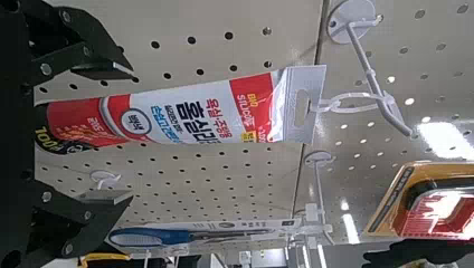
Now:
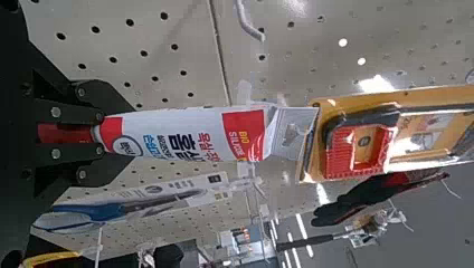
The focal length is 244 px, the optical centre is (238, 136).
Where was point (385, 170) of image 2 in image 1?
[467, 237]
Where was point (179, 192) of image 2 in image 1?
[248, 229]
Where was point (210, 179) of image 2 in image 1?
[284, 223]
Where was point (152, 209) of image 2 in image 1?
[215, 239]
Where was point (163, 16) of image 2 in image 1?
[267, 65]
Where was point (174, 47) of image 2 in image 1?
hidden
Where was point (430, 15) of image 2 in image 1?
out of view
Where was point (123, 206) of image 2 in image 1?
[193, 234]
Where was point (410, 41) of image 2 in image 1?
out of view
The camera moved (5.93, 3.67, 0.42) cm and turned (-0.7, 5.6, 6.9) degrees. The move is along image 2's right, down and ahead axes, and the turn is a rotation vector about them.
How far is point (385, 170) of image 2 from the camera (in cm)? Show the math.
Same point in image 1: (467, 237)
Lens distortion: small
Without the rotation = (467, 237) rotated by (0.7, -5.6, -6.9) degrees = (434, 201)
Disparity in x = 434 - 385 = 49 px
Pixels from centre = 434 - 238 = 196 px
Depth = (focal length * move right - pixels from centre * move ahead) / disparity = (244 * 5.93 - 196 * 0.42) / 49 = (1446.92 - 82.32) / 49 = 1364.6 / 49 = 27.8 cm
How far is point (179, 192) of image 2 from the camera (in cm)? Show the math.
Same point in image 1: (248, 229)
Lens distortion: small
Without the rotation = (248, 229) rotated by (0.7, -5.6, -6.9) degrees = (235, 225)
Disparity in x = 235 - 179 = 56 px
Pixels from centre = 235 - 238 = -3 px
Depth = (focal length * move right - pixels from centre * move ahead) / disparity = (244 * 5.93 - (-3) * 0.42) / 56 = (1446.92 - (-1.26)) / 56 = 1448.18 / 56 = 25.9 cm
